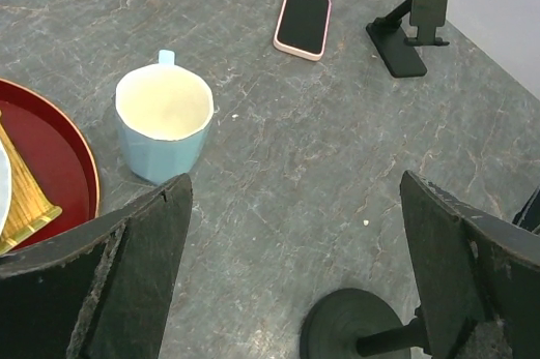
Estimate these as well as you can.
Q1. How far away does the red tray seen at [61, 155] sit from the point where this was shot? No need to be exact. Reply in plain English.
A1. The estimated depth of the red tray seen at [61, 155] from the camera is 40 cm.

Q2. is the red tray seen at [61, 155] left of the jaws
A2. Yes.

